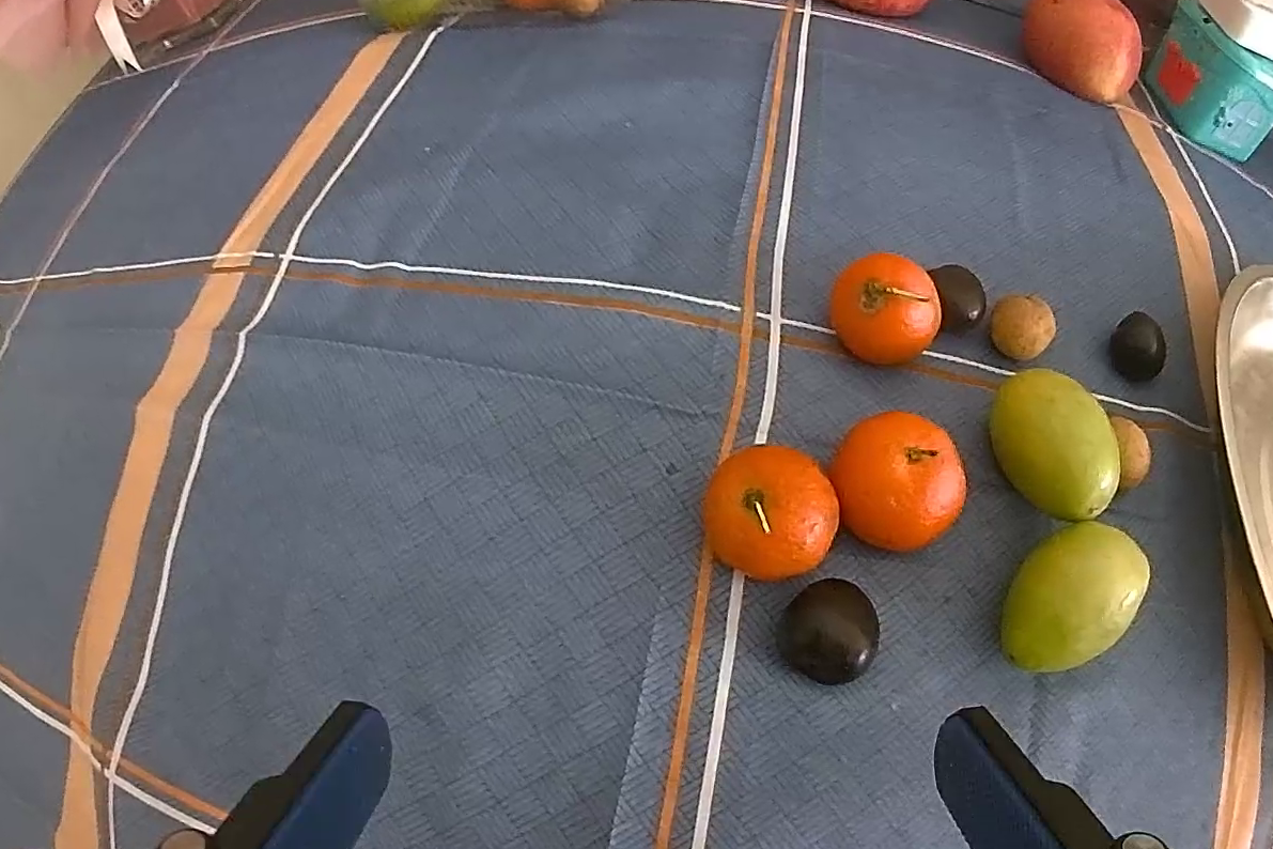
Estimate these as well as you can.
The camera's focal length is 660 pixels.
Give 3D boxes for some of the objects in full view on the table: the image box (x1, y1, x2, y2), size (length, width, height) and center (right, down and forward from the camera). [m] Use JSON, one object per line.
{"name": "black round fruit", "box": [777, 578, 880, 685], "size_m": [0.026, 0.025, 0.017], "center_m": [0.051, 0.055, 0.165]}

